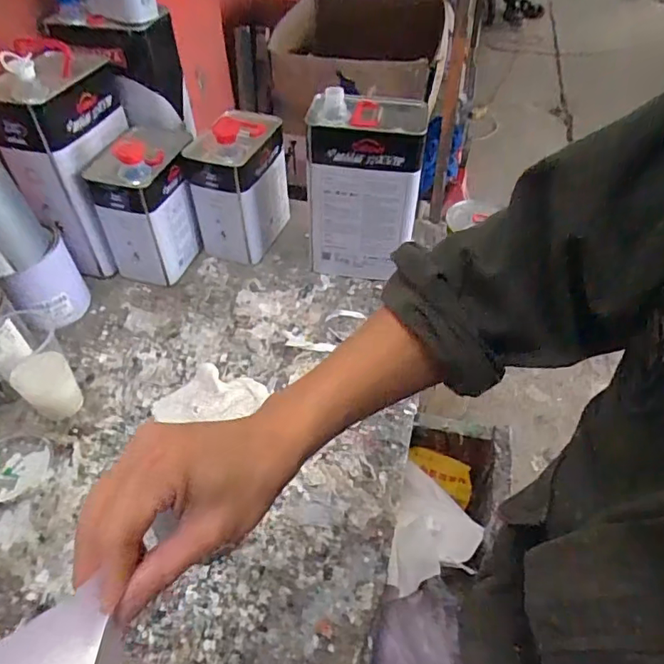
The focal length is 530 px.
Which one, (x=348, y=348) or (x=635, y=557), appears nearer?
(x=635, y=557)

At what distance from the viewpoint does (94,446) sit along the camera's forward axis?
2.187 ft

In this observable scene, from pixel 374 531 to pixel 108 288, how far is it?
22.44 inches

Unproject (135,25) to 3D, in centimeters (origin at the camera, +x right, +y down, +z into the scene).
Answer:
(-28.6, -44.6, 78.2)

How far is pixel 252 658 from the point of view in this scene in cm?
50.5

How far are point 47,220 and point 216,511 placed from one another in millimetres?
701

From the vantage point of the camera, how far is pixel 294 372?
2.437 ft

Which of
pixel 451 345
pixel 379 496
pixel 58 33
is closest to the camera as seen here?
pixel 451 345

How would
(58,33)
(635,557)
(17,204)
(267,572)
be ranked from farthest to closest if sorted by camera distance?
(58,33) > (17,204) > (267,572) > (635,557)

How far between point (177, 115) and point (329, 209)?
1.002 ft

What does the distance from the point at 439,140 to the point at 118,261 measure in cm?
75.0

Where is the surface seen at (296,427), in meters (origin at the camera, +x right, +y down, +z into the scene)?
(-0.020, 0.055, 0.305)

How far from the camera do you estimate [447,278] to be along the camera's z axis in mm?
333

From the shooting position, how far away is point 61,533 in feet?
1.935

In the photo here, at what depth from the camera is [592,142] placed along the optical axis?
0.978 feet

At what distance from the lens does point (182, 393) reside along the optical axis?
70.1 cm

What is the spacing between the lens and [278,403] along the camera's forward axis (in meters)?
0.321

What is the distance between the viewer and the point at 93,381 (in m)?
0.744

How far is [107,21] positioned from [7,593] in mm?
763

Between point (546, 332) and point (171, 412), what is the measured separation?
1.632 ft

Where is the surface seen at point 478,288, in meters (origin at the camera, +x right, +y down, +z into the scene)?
(0.092, -0.028, 0.330)

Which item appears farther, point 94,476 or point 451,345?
point 94,476

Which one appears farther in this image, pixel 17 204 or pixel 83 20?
pixel 83 20
